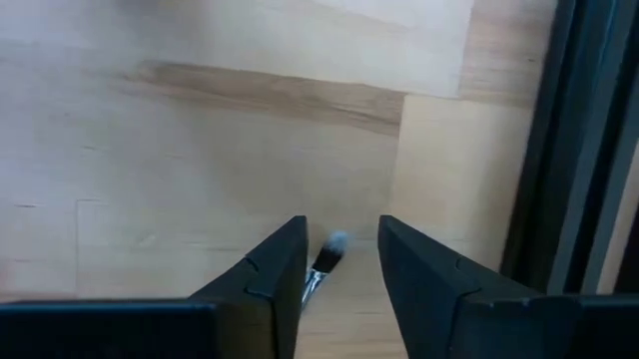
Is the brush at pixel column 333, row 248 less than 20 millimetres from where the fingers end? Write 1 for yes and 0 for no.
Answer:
1
